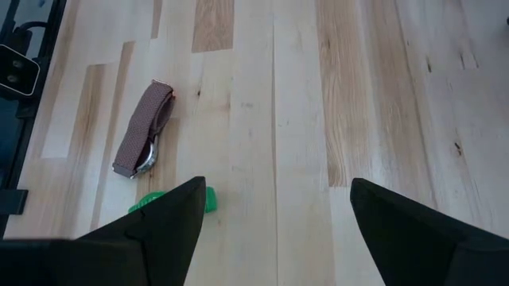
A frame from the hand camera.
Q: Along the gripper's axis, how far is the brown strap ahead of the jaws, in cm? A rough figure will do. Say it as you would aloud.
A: fourteen centimetres
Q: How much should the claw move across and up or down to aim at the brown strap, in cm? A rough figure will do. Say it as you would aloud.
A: ten centimetres left, zero centimetres up
